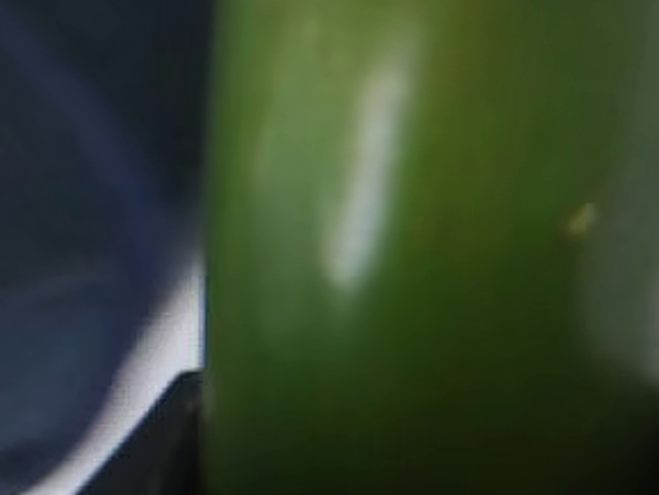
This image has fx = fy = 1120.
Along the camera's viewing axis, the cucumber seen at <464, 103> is 7.7cm out.
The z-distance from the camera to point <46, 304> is 39.8cm.
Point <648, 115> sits 8.1cm from the camera.
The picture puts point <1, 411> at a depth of 41.5cm.
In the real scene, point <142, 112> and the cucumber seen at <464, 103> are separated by 31.1cm, point to point.
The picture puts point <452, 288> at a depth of 8.2cm.
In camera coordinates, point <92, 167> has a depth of 38.2cm.
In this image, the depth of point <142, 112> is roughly 37.8cm.
